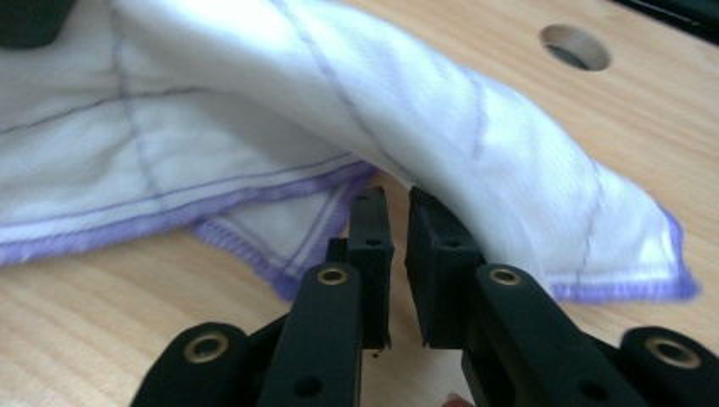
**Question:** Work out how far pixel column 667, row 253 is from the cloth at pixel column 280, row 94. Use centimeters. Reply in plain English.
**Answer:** The estimated distance from the cloth at pixel column 280, row 94 to pixel column 667, row 253 is 15.5 cm.

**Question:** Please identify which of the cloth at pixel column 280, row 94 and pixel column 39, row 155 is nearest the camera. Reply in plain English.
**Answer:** Of pixel column 39, row 155 and the cloth at pixel column 280, row 94, the one nearer the lens is the cloth at pixel column 280, row 94.

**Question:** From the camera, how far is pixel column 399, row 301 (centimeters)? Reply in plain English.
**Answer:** The camera sees pixel column 399, row 301 at a depth of 13.6 cm.

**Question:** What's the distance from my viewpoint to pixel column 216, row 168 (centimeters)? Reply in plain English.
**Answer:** The z-distance from the camera to pixel column 216, row 168 is 14.3 cm.

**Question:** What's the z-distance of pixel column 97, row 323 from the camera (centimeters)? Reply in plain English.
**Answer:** Along the camera's viewing axis, pixel column 97, row 323 is 12.2 cm out.

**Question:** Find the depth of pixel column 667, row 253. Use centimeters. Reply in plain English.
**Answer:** The image puts pixel column 667, row 253 at a depth of 14.1 cm.

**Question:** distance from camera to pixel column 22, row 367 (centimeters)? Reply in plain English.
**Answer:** The estimated depth of pixel column 22, row 367 from the camera is 11.3 cm.

